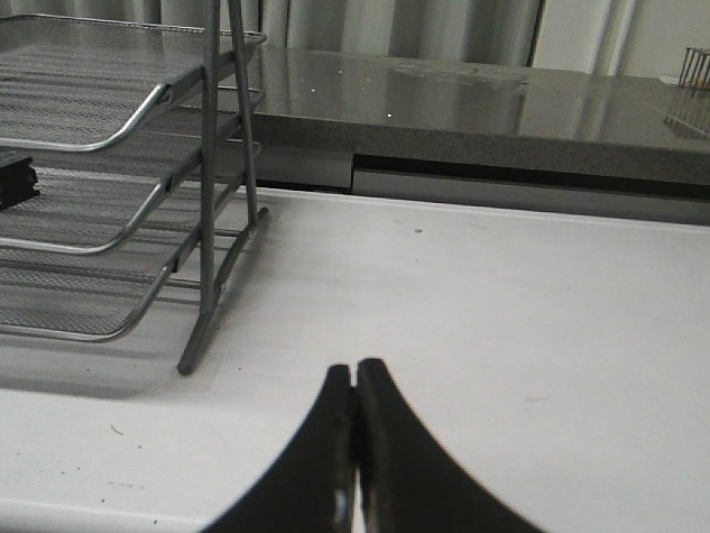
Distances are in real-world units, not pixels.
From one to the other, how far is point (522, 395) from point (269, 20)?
3.216 feet

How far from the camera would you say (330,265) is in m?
0.54

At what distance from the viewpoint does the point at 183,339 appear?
0.42 metres

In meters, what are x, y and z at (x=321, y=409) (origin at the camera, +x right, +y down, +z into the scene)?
(-0.006, 0.024, 0.092)

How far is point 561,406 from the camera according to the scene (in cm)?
38.8

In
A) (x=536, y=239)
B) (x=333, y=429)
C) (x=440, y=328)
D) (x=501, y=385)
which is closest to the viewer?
(x=333, y=429)

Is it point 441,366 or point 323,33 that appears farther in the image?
point 323,33

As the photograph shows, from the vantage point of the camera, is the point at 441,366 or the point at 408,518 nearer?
the point at 408,518

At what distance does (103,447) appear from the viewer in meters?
0.33

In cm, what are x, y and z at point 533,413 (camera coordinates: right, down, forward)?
(12.1, 9.9, 38.0)

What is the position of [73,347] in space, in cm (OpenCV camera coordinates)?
(-20.4, 5.8, 40.3)

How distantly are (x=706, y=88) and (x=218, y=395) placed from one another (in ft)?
3.65

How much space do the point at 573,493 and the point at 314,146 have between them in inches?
18.58

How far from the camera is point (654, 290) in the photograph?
1.795 ft

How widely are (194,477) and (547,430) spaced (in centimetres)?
22.3

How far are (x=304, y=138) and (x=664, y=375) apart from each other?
44.5 cm

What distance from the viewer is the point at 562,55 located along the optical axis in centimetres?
108.3

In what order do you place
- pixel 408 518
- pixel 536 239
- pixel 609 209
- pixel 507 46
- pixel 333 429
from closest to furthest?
pixel 408 518
pixel 333 429
pixel 536 239
pixel 609 209
pixel 507 46

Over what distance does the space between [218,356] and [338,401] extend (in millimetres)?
329

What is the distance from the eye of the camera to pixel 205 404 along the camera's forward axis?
0.36 m

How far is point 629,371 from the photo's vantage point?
42.9cm

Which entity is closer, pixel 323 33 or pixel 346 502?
pixel 346 502

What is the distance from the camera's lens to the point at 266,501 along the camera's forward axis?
0.224ft
